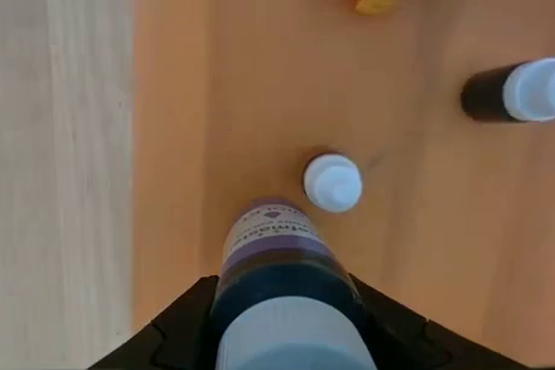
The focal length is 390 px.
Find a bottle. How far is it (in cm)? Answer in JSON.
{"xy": [545, 88], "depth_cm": 11.5}
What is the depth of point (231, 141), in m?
0.154
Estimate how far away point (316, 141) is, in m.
0.152
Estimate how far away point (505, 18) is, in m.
0.137
